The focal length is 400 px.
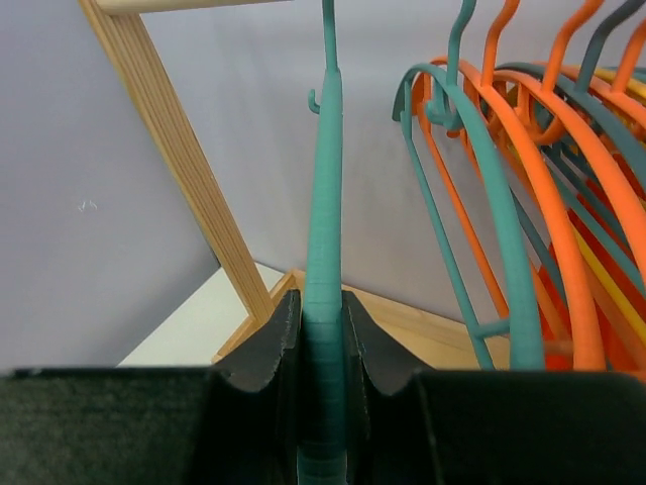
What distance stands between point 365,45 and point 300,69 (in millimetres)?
101

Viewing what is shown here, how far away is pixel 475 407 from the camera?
3.1 centimetres

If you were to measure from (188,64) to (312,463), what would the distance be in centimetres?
63.4

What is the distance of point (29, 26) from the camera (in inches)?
21.11

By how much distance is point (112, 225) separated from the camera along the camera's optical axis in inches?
27.93

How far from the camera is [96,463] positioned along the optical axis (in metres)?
0.03

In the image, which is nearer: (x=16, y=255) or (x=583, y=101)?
(x=583, y=101)

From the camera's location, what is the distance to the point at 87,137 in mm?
634

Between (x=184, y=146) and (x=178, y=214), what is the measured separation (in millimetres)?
380

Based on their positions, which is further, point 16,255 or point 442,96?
point 16,255

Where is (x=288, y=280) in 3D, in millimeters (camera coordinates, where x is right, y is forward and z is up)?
(-77, 784, -66)

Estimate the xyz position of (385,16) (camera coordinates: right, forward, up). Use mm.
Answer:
(58, 393, 231)

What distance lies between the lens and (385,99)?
1.481 ft

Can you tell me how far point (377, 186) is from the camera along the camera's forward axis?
546 mm

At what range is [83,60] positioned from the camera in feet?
1.96

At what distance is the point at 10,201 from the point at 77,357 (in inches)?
12.19

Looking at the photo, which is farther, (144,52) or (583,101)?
(144,52)
